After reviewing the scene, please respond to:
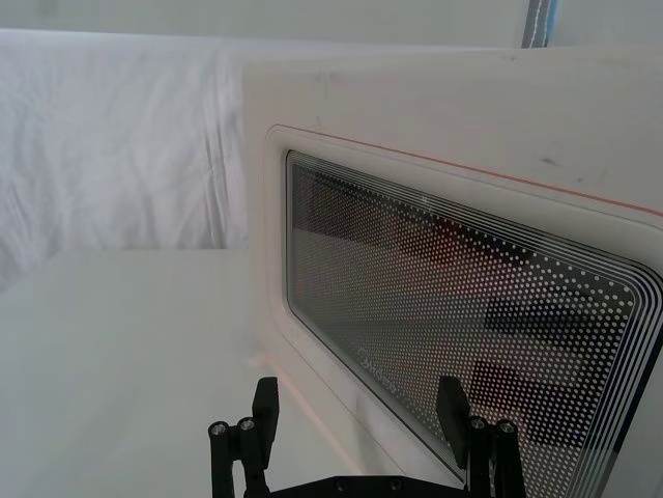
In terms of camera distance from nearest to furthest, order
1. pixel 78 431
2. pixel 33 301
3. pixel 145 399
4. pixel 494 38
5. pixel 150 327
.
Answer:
pixel 78 431, pixel 145 399, pixel 150 327, pixel 33 301, pixel 494 38

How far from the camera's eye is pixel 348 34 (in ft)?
2.703

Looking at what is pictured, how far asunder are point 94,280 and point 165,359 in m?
0.221

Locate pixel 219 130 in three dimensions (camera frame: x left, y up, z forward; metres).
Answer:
(0.180, 0.187, 0.638)

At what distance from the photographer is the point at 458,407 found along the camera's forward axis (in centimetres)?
16.4

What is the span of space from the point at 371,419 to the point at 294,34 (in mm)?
788

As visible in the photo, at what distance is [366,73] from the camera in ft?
0.636

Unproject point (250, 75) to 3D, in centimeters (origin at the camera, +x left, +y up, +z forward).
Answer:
(6.1, 12.8, 29.9)

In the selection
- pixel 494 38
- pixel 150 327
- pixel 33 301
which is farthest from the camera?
pixel 494 38

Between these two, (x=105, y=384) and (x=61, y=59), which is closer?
(x=105, y=384)

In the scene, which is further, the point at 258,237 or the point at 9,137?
the point at 9,137

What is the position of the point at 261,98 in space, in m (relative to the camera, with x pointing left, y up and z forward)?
(0.051, 0.107, 0.288)

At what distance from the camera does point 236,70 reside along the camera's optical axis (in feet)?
1.998

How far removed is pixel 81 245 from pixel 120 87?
0.880 ft

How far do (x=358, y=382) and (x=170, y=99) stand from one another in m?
0.542

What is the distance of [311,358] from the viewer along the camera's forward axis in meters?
0.305

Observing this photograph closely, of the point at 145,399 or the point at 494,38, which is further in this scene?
the point at 494,38

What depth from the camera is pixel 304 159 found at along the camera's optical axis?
10.34 inches

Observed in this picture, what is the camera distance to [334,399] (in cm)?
28.6

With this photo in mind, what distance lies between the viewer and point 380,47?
61.2cm

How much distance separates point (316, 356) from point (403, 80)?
19.7cm

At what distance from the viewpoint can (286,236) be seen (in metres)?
0.305

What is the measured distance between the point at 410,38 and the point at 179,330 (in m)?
0.724
